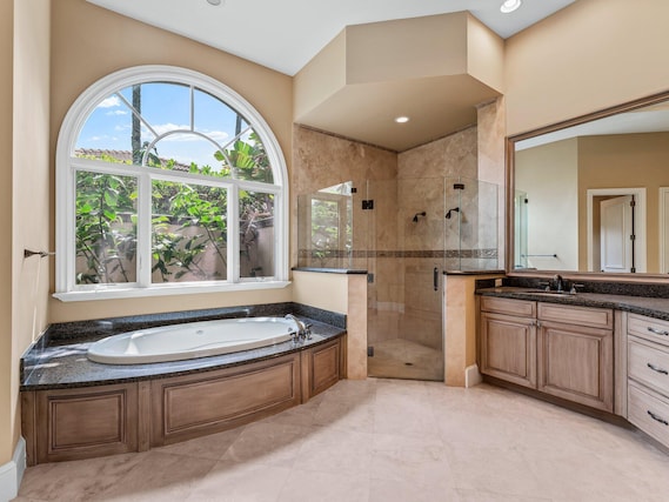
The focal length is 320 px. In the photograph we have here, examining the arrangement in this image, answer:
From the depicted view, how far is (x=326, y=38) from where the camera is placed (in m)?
2.99

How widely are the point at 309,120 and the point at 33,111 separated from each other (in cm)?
235

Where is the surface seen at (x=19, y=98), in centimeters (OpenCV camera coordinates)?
(-159, -77, 161)

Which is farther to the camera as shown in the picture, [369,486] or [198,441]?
[198,441]

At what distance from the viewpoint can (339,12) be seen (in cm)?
265

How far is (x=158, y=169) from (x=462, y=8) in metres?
2.90

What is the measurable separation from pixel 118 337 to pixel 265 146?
2.32m

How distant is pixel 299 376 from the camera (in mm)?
2438

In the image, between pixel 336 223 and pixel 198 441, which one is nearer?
pixel 198 441

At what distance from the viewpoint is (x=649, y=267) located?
2.39 metres

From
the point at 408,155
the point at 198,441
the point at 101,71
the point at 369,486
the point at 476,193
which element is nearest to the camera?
the point at 369,486

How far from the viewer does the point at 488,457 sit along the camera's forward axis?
1.82 metres

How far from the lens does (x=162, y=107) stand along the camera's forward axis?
9.78ft

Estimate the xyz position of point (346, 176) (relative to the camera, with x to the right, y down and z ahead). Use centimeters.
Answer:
(15, -94, 410)

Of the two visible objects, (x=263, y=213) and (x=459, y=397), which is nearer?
(x=459, y=397)

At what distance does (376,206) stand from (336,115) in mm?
1079

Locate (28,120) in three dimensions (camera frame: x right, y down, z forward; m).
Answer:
(-1.74, -0.74, 1.81)

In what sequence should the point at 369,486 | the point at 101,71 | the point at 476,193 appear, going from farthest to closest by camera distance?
1. the point at 476,193
2. the point at 101,71
3. the point at 369,486

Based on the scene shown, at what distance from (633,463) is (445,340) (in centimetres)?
136

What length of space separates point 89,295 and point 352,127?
304cm

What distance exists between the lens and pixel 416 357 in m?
3.45

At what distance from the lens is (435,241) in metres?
3.64

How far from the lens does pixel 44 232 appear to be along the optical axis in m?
2.21
